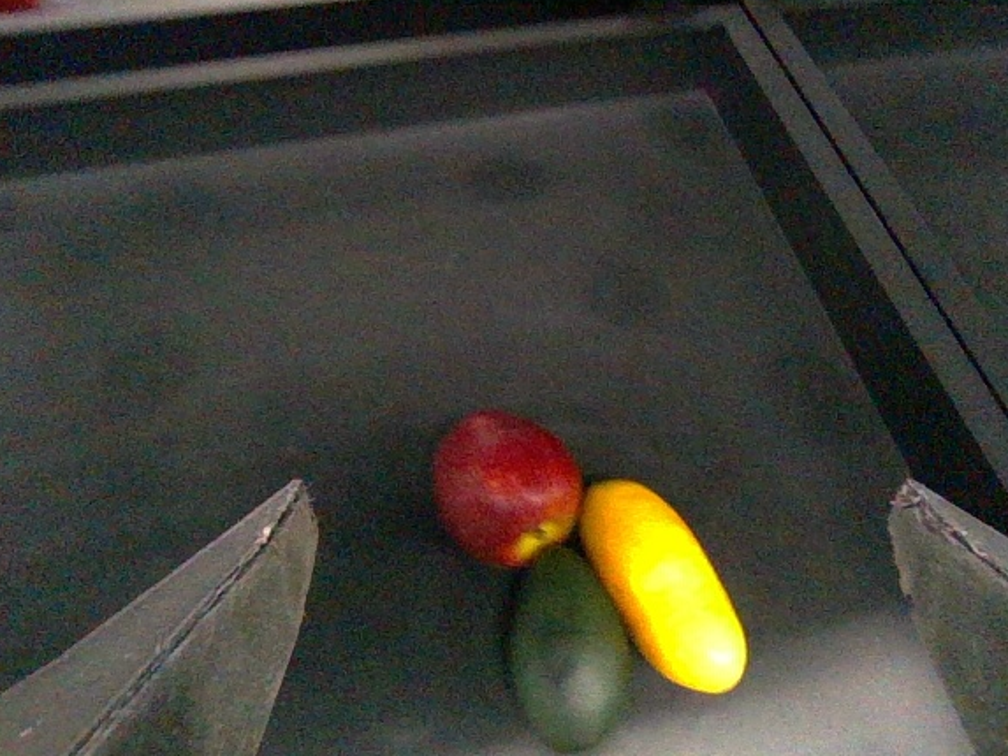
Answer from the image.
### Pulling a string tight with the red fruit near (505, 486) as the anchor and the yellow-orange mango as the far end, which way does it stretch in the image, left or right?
right

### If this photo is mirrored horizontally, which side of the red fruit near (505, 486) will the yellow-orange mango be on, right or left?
left

